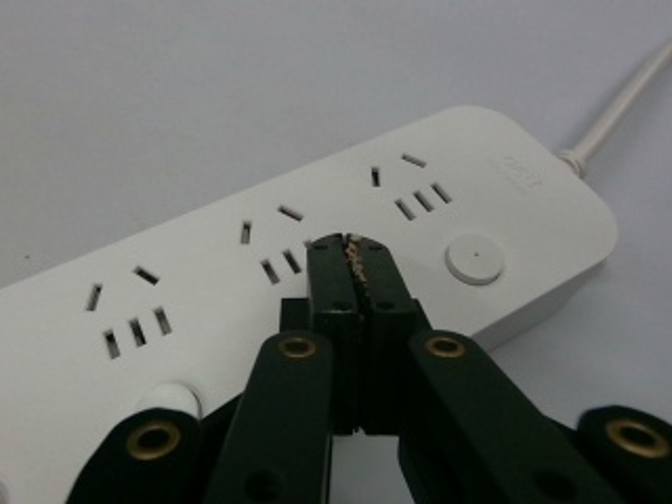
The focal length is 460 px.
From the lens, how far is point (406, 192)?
5.13 inches

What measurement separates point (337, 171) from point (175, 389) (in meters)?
0.074

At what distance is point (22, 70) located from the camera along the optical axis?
0.197 m

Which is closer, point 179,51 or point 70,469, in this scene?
point 70,469

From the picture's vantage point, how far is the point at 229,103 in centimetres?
19.0

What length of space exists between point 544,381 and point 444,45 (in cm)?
15.9

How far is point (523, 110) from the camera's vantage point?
7.70 inches

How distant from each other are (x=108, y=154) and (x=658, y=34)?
25.7cm

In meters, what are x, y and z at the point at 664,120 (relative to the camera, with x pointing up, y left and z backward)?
(0.054, -0.134, -0.195)

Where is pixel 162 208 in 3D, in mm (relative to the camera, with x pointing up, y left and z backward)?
(15, 62, -159)

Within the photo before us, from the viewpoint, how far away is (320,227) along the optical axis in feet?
0.401

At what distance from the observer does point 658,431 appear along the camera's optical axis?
60 millimetres

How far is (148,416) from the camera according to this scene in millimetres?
61

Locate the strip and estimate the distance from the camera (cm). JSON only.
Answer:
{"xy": [206, 284], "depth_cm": 11.1}

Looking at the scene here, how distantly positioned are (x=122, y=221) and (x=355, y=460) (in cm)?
11.0

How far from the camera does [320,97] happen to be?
7.66 inches

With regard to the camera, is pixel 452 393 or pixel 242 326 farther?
pixel 242 326

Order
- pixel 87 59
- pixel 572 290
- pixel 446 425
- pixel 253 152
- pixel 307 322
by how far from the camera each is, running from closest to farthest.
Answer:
1. pixel 446 425
2. pixel 307 322
3. pixel 572 290
4. pixel 253 152
5. pixel 87 59
